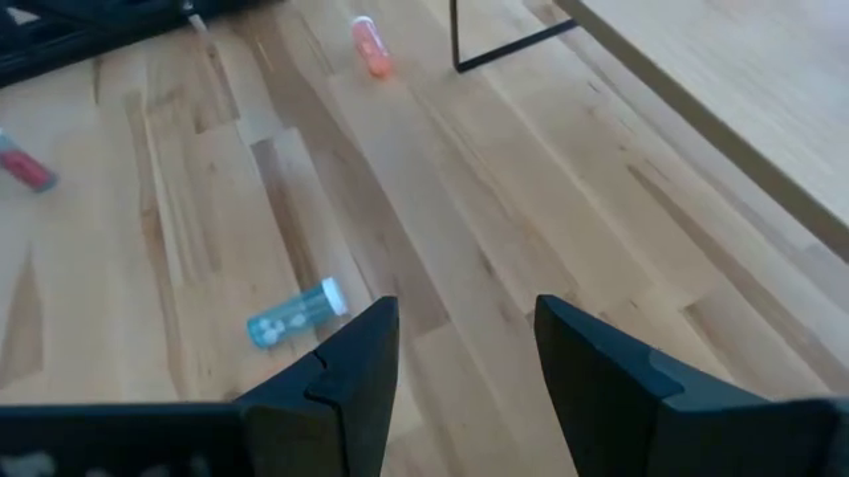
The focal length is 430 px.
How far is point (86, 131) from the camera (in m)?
0.410
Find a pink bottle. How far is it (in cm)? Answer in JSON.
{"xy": [369, 45], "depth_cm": 41.6}
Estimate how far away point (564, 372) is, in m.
0.088
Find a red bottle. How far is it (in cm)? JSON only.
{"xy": [24, 167], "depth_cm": 35.7}
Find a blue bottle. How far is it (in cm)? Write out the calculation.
Location: (295, 314)
Opposite edges: (248, 335), (341, 293)
Apparent size = sqrt((341 - 248)**2 + (335 - 293)**2) = 102 px
True size ~ 6.6 cm
Depth = focal length * true size / apparent size = 430 * 6.6 / 102 = 27.8 cm
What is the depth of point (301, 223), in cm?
33.9
